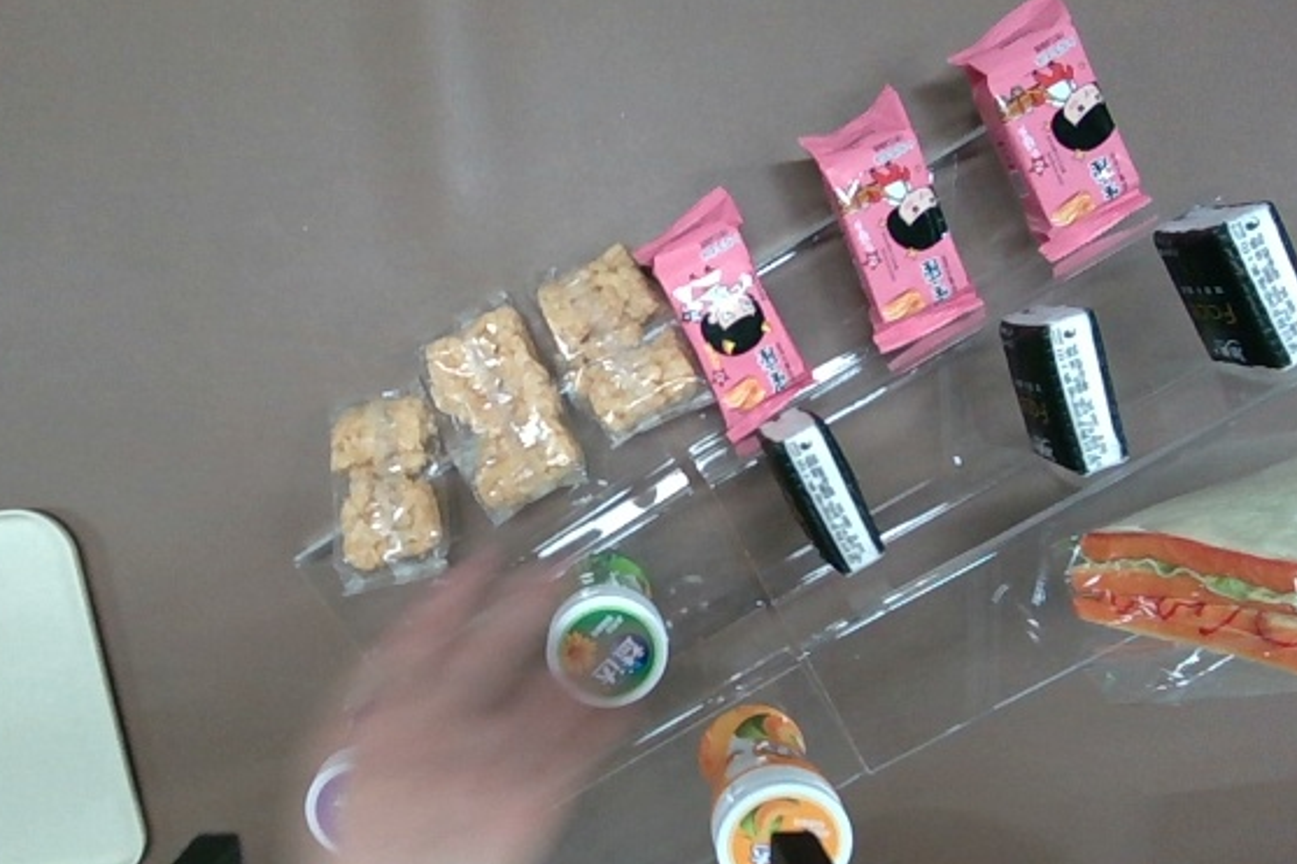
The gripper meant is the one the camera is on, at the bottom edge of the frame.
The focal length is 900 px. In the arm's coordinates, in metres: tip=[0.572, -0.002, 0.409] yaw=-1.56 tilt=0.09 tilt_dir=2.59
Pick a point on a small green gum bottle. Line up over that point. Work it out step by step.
Small green gum bottle: at (608, 629)
Spot straight below the gripper: (590, 483)
Error right in the image ≈ 0.013 m
Error up in the image ≈ -0.042 m
Image right, in the arm's axes = (cos(yaw), sin(yaw)) = (cos(-1.56), sin(-1.56)) = (0.011, -1.000)
Image up, in the arm's axes = (-sin(yaw), cos(yaw)) = (1.000, 0.011)
Move = error right × image right + error up × image up = 0.013 × (0.011, -1.000) + (-0.042) × (1.000, 0.011) = (-0.042, -0.013) m
Target = tip + move = (0.572, -0.002) + (-0.042, -0.013) = (0.530, -0.015) m
Distance to move = √((-0.042)² + (-0.013)²) = 0.044 m
Lined up before moving (within 0.02 m)? 0.044 ≥ 0.02, so no
